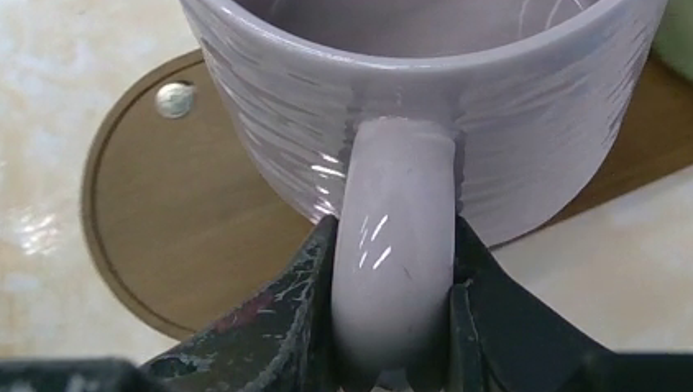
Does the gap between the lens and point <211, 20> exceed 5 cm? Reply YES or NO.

YES

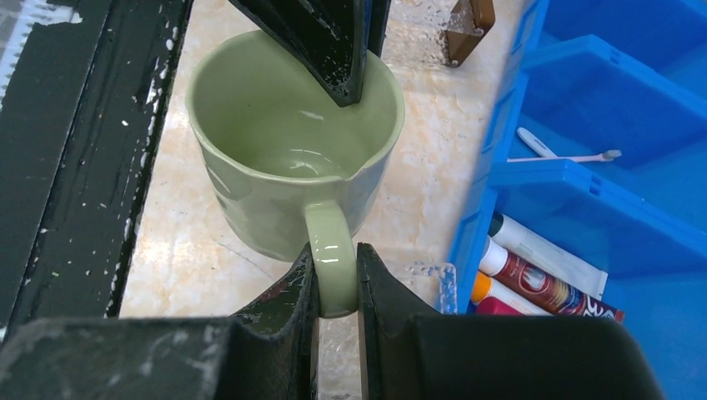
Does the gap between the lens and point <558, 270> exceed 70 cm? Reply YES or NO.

NO

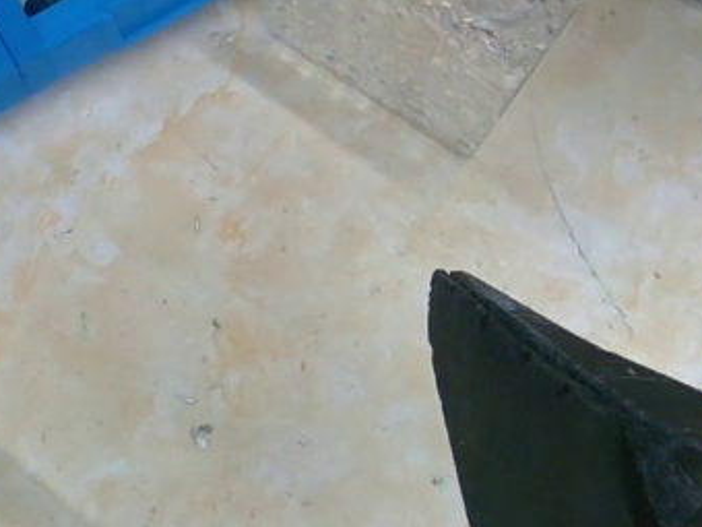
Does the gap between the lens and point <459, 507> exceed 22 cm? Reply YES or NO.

YES

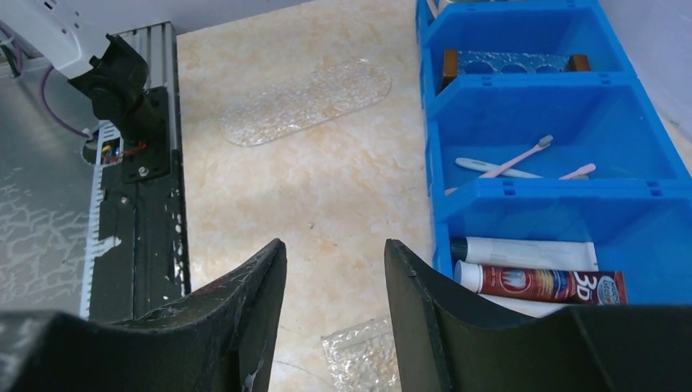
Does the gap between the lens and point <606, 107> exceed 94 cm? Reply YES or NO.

NO

